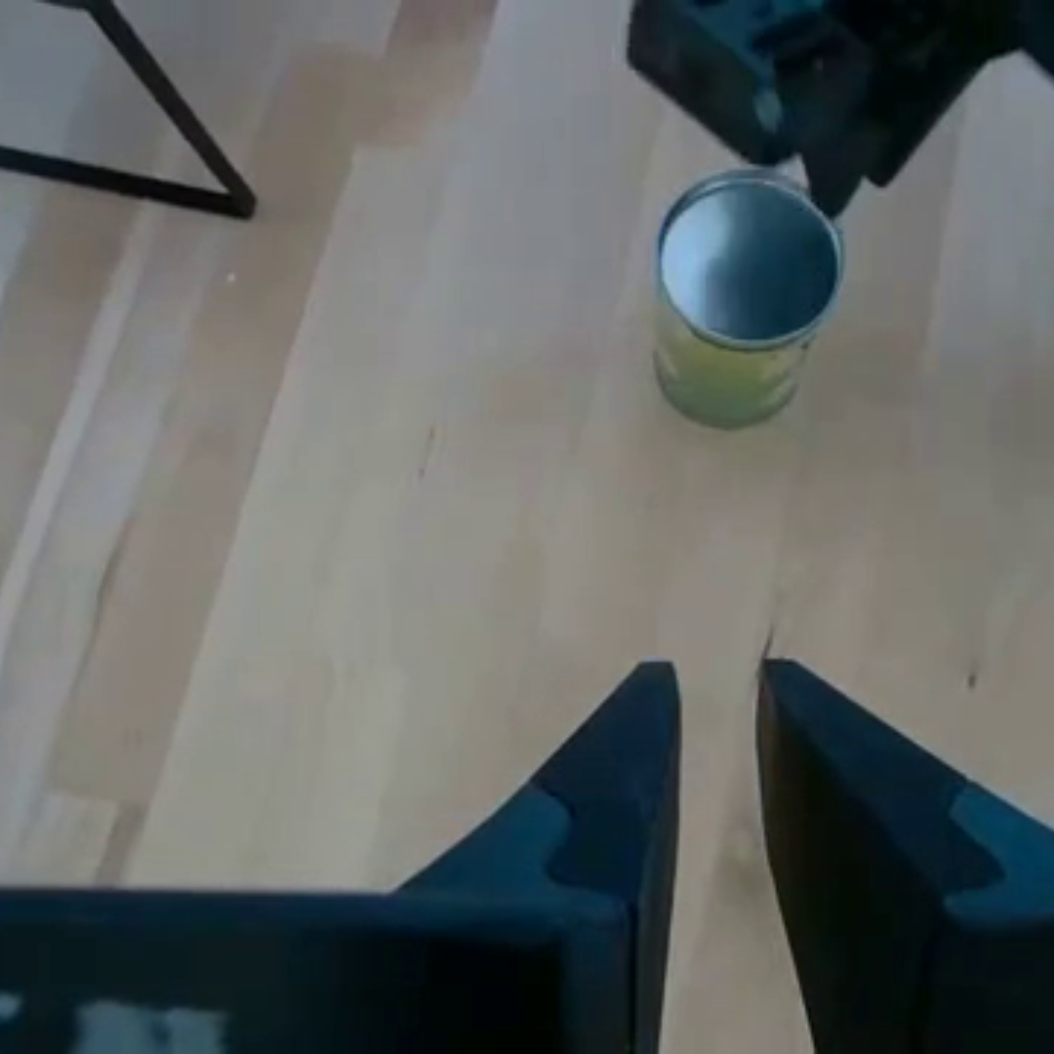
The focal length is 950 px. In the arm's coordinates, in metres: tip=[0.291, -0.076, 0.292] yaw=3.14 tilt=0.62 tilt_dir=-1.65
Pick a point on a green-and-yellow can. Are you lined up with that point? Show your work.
Green-and-yellow can: at (750, 259)
Where the gripper would land if it went straight down: (609, 772)
Error right in the image ≈ 0.046 m
Error up in the image ≈ 0.176 m
Image right, in the arm's axes = (cos(yaw), sin(yaw)) = (cos(3.14), sin(3.14)) = (-1.000, 0.002)
Image up, in the arm's axes = (-sin(yaw), cos(yaw)) = (-0.002, -1.000)
Move = error right · image right + error up · image up = 0.046 · (-1.000, 0.002) + 0.176 · (-0.002, -1.000) = (-0.046, -0.176) m
Target = tip + move = (0.291, -0.076) + (-0.046, -0.176) = (0.245, -0.252) m
Length of the move = √((-0.046)² + (-0.176)²) = 0.182 m
Lined up (within 0.02 m)? 0.182 ≥ 0.02, so no
